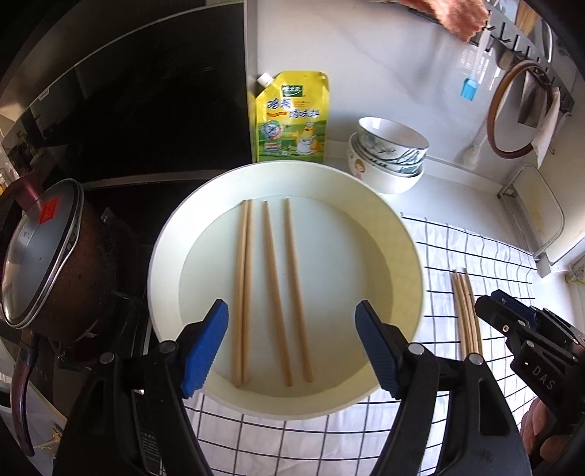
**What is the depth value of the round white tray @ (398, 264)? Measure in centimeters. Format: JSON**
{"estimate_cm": 25.4}

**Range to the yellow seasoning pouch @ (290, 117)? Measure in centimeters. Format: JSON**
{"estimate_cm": 34.1}

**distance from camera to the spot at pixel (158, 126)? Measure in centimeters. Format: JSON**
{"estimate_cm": 28.3}

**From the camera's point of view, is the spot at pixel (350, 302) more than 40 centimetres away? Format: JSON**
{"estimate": false}

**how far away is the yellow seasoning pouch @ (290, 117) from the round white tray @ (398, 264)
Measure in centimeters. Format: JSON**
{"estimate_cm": 29.0}

